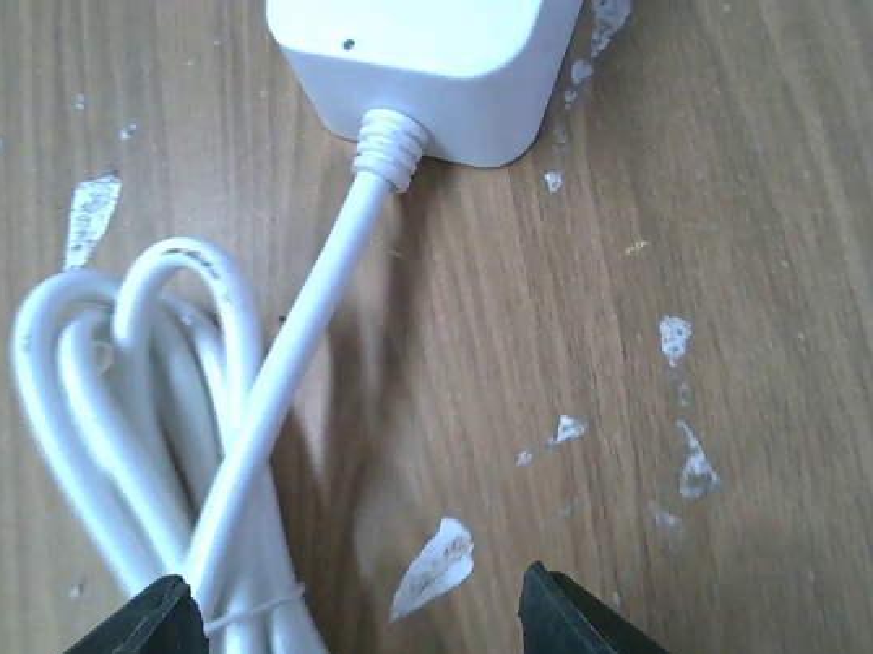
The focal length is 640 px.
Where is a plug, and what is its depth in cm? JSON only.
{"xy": [463, 65], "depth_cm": 10.2}
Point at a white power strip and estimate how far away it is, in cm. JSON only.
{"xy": [156, 438], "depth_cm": 12.4}
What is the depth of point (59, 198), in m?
0.160
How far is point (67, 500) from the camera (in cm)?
15.0
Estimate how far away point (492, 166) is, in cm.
12.9
